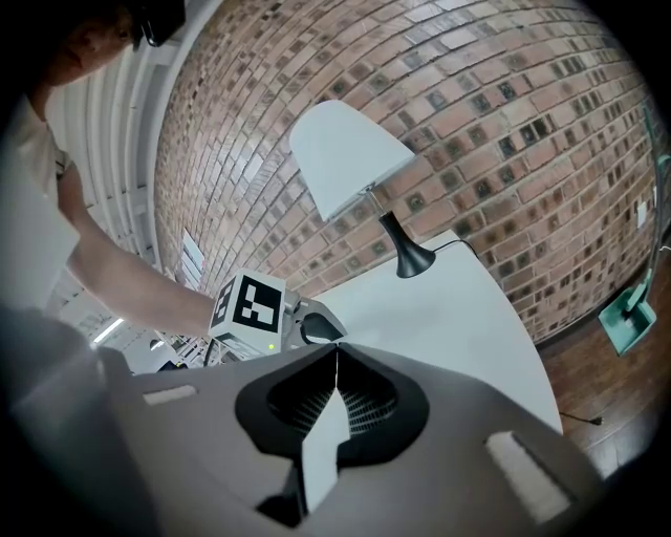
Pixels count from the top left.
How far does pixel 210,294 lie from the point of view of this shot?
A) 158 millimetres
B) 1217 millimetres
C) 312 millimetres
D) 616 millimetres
B
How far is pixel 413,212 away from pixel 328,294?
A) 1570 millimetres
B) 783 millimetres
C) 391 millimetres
C
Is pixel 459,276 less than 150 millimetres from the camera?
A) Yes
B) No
B
